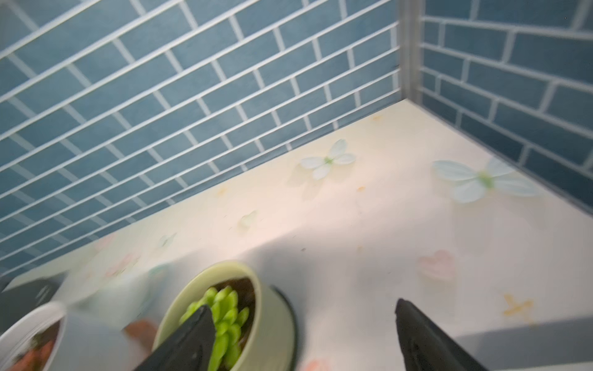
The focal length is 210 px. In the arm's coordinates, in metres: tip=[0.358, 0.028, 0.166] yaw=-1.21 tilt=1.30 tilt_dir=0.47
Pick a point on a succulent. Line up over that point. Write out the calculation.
Succulent: at (221, 300)
Where the gripper would land: below the image
Gap right in the image: about -0.098 m
Gap up in the image: about 0.039 m
Image right, in the arm's axes = (cos(yaw), sin(yaw)) = (cos(-1.21), sin(-1.21)) = (0.353, -0.936)
Image up, in the arm's axes = (-sin(yaw), cos(yaw)) = (0.936, 0.353)
Move = gap right * image right + gap up * image up = -0.098 * (0.353, -0.936) + 0.039 * (0.936, 0.353) = (0.002, 0.105) m
New position = tip + move = (0.358, 0.028) + (0.002, 0.105) = (0.360, 0.133) m
Length of the move = sqrt(0.002^2 + 0.105^2) = 0.105 m
Lined up before moving (within 0.02 m)? 0.105 >= 0.02, so no
